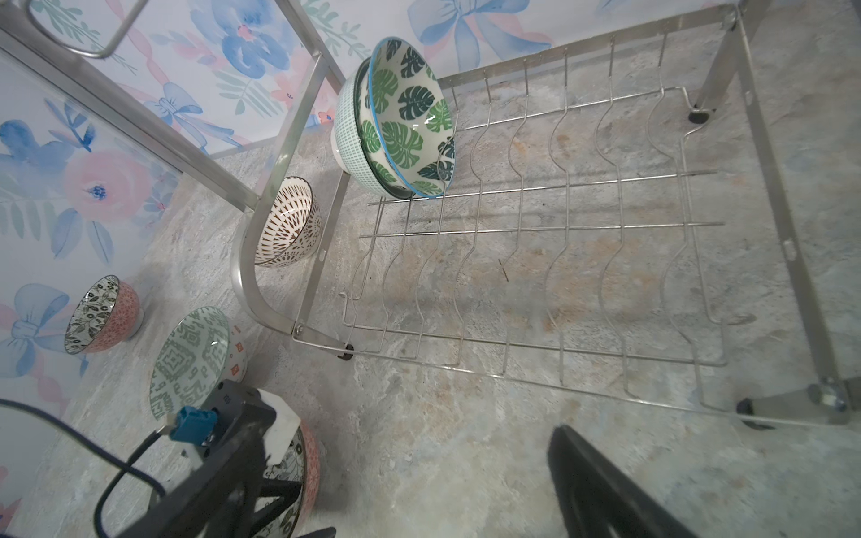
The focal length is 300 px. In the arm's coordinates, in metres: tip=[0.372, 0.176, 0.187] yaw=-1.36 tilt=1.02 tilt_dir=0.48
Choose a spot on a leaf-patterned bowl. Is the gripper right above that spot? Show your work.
Leaf-patterned bowl: pixel (409, 121)
Where the gripper would land: (493, 440)
Gap right in the image ≈ -0.032 m
Gap up in the image ≈ 0.268 m
Image right, in the arm's axes = (cos(yaw), sin(yaw)) = (cos(-1.36), sin(-1.36)) = (0.209, -0.978)
Image up, in the arm's axes = (-sin(yaw), cos(yaw)) = (0.978, 0.209)
Move = gap right · image right + gap up · image up = -0.032 · (0.209, -0.978) + 0.268 · (0.978, 0.209) = (0.255, 0.087) m
Goal = tip + move = (0.372, 0.176) + (0.255, 0.087) = (0.627, 0.263) m
Length of the move = √(0.255² + 0.087²) = 0.269 m
Lined up (within 0.02 m)? 0.269 ≥ 0.02, so no
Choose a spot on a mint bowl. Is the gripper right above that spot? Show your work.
Mint bowl: pixel (346, 121)
Where the gripper would land: (493, 440)
Gap right in the image ≈ -0.060 m
Gap up in the image ≈ 0.207 m
Image right, in the arm's axes = (cos(yaw), sin(yaw)) = (cos(-1.36), sin(-1.36)) = (0.209, -0.978)
Image up, in the arm's axes = (-sin(yaw), cos(yaw)) = (0.978, 0.209)
Move = gap right · image right + gap up · image up = -0.060 · (0.209, -0.978) + 0.207 · (0.978, 0.209) = (0.190, 0.102) m
Goal = tip + move = (0.372, 0.176) + (0.190, 0.102) = (0.562, 0.278) m
Length of the move = √(0.190² + 0.102²) = 0.216 m
Lined up (within 0.02 m)? 0.216 ≥ 0.02, so no
